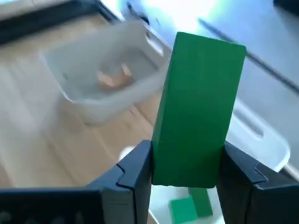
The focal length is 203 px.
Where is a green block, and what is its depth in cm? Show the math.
Location: (199, 109)
Opposite edges: (178, 185), (212, 38)
Span in the image = √((212 − 178)² + (185 − 38)²) = 151 px
Real span ≈ 6.3 cm
Depth = focal length × real span / span in the image = 203 × 6.3 / 151 = 8.5 cm
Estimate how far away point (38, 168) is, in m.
0.31
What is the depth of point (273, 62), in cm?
181.5
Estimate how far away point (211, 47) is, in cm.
8.1
